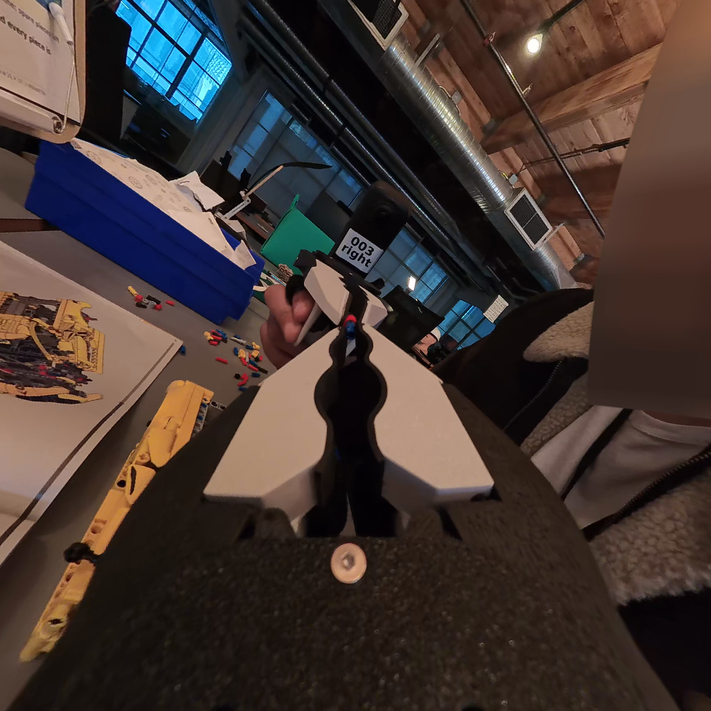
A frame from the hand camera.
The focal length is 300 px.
> Roughly how far is the part-built yellow chassis at (154, 450) from the spot at (29, 362) in the actual scene?
126 mm.
> Let me know the depth of the spot at (603, 94).
2325 mm.
> What's the range from the camera to the part-built yellow chassis at (154, 450)?
180 mm.
> Distance of the blue bin at (134, 234) relative to the spot at (474, 123)?
4689 mm.
> Along the camera's optical axis, how much farther is the blue bin at (134, 234) than the spot at (327, 620)?
361 mm.
